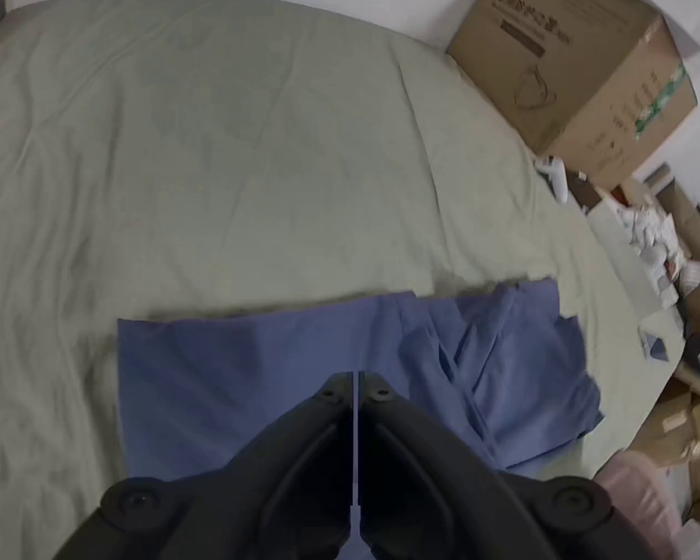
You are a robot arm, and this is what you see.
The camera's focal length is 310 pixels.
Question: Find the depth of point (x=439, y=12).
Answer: 749 millimetres

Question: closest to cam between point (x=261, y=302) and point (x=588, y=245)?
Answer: point (x=261, y=302)

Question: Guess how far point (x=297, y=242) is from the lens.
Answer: 266 millimetres

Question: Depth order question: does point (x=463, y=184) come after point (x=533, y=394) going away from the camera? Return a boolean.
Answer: true

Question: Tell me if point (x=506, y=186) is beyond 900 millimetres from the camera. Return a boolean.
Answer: false

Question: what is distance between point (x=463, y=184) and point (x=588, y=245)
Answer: 333 millimetres

